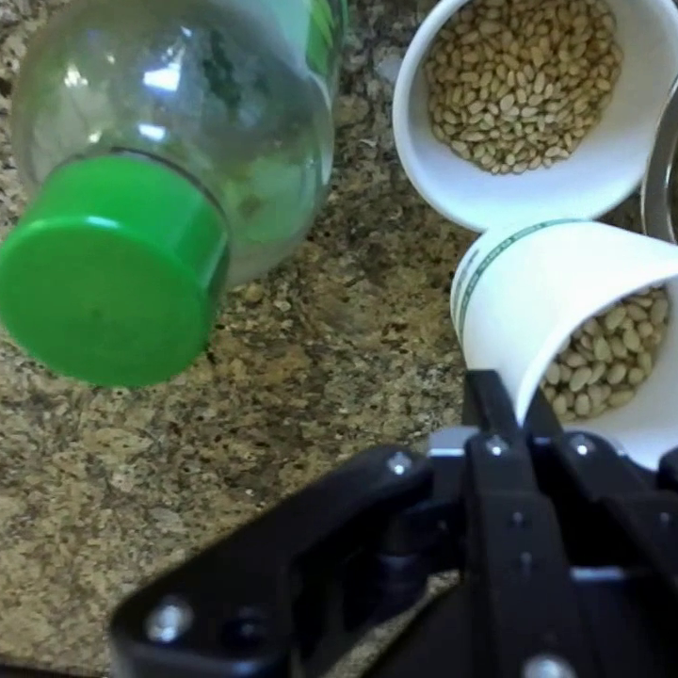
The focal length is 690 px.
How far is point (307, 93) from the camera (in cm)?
19.0
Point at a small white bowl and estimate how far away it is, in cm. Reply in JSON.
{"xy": [573, 189], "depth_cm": 35.4}
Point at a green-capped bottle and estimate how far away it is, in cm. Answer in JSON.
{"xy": [171, 119], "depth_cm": 15.1}
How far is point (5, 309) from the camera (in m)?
0.13
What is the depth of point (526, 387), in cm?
14.8
